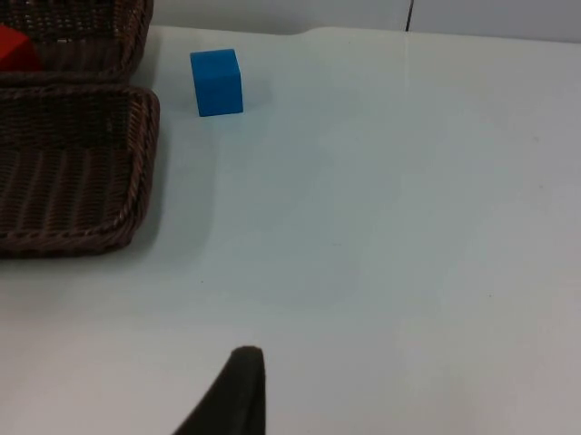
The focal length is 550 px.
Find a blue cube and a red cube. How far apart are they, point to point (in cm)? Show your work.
Blue cube: pixel (214, 68), depth ≈ 58.4 cm
Red cube: pixel (19, 56), depth ≈ 58.3 cm
Offset in the image plane ≈ 20.4 cm
Depth offset = 58.4 - 58.3 = 0.1 cm
Distance = sqrt(offset in the image plane^2 + depth offset^2) = sqrt(20.4^2 + 0.1^2) = 20.4 cm
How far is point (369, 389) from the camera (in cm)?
40.7
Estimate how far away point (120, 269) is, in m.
0.47
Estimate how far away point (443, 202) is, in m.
0.53
